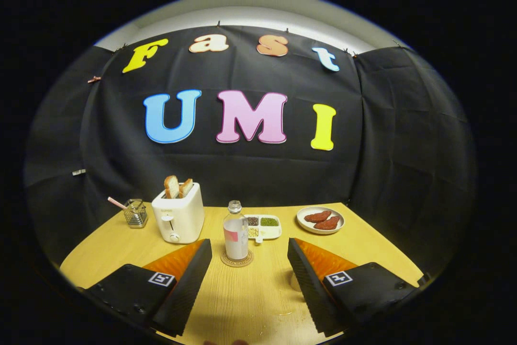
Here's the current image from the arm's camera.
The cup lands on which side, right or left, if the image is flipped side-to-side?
Right.
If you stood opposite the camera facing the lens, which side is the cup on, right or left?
Right.
